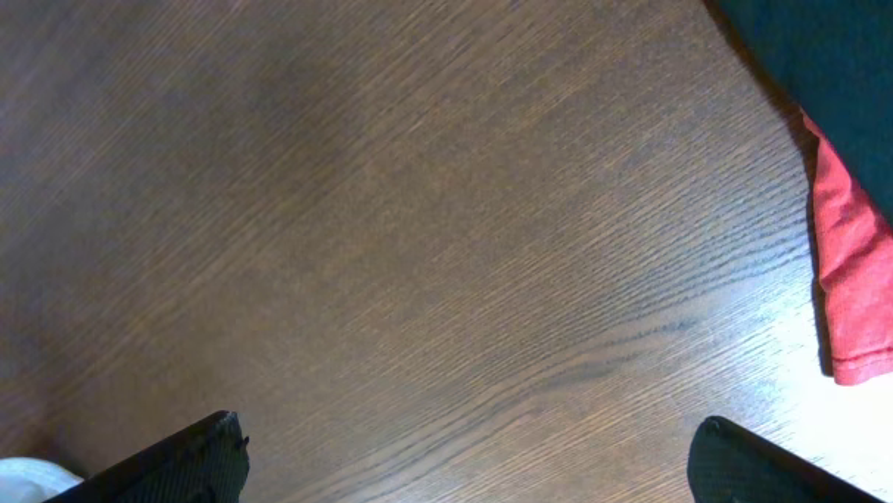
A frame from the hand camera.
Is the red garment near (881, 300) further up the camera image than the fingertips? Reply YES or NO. YES.
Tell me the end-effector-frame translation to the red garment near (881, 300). Right 7.8 inches; down 1.5 inches; forward 5.0 inches.
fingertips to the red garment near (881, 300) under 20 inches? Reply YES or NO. YES.
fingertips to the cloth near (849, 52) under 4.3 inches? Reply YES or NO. NO.
